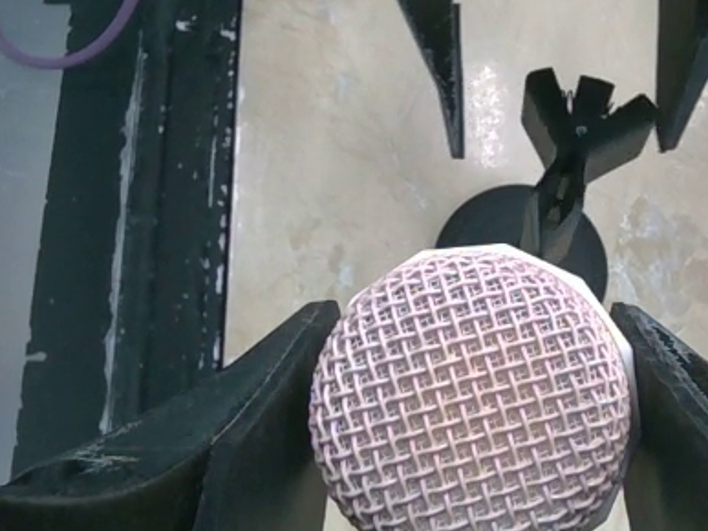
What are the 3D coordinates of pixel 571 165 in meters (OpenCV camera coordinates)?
(0.077, -0.035, 0.274)

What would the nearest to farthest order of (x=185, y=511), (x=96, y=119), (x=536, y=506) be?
1. (x=185, y=511)
2. (x=536, y=506)
3. (x=96, y=119)

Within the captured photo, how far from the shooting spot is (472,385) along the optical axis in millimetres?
110

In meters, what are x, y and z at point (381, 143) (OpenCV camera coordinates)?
(0.019, -0.080, 0.525)

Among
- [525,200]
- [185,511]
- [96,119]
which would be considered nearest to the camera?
[185,511]

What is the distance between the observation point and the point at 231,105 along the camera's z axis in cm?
53.9

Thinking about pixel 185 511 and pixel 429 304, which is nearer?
pixel 185 511

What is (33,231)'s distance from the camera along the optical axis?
522 millimetres

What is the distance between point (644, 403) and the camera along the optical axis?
11.1cm

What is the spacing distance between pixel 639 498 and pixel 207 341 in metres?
0.404

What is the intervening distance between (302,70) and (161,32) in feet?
0.319

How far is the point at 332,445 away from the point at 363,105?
0.439 metres

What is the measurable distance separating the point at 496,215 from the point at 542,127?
0.713 feet

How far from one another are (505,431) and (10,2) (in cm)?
55.5

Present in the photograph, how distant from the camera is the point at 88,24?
55.4 cm

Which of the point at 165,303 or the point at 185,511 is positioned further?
the point at 165,303

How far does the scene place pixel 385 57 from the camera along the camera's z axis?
539 mm

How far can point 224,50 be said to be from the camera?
54.8 centimetres

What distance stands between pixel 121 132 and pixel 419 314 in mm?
455

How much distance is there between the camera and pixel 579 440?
4.17 inches

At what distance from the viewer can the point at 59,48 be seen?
0.552 m

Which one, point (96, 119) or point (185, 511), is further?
point (96, 119)

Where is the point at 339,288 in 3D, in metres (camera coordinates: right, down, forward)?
(-0.007, 0.014, 0.505)
